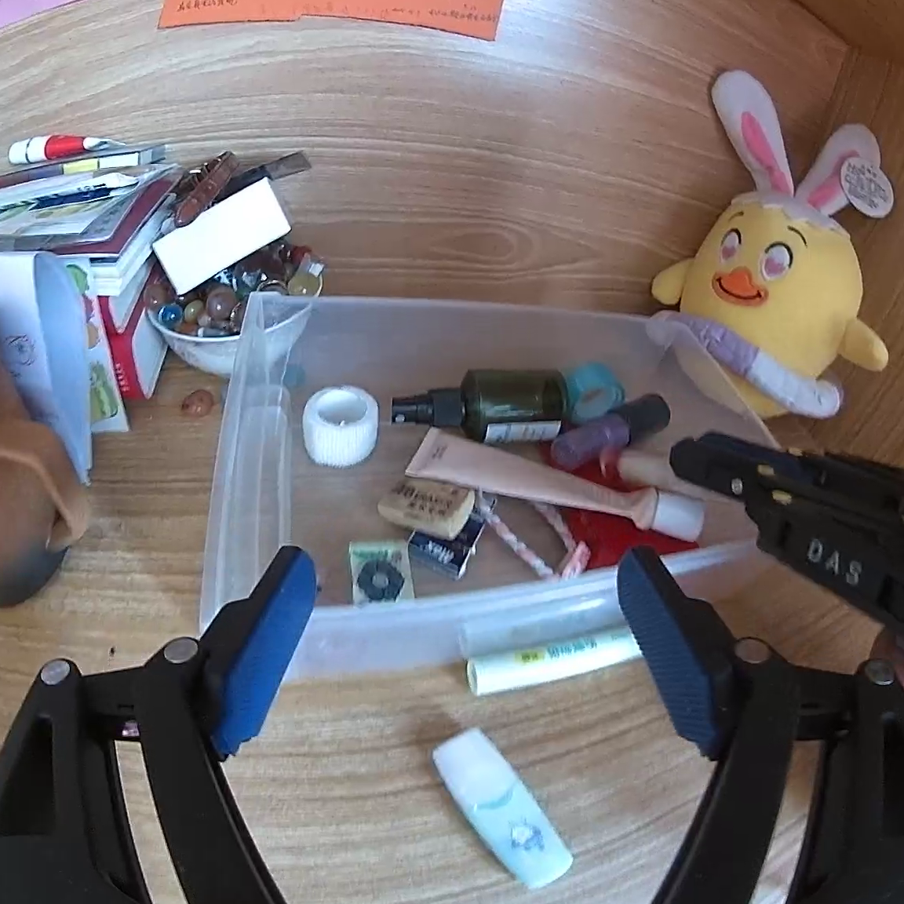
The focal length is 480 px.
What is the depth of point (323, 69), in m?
0.22
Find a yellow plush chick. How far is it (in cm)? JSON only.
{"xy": [770, 289], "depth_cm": 28.0}
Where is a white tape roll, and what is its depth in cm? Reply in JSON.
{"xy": [339, 417], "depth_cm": 24.8}
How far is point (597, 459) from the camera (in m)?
0.27
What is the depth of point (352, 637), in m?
0.14
